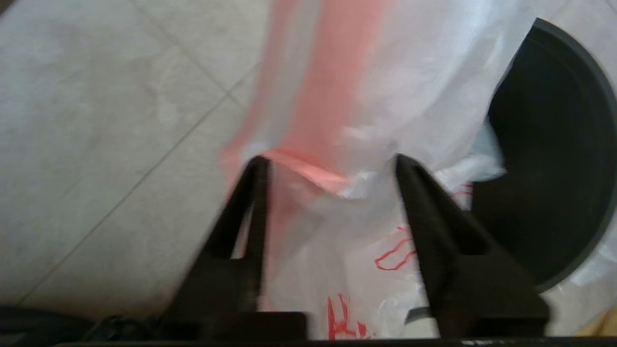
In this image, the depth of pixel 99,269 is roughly 47.5 centimetres.
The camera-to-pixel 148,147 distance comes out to 47.9 centimetres.
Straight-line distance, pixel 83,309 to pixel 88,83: 34.6 centimetres.
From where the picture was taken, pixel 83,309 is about 47.0 centimetres away.
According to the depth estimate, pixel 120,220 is 47.8 centimetres from the camera.
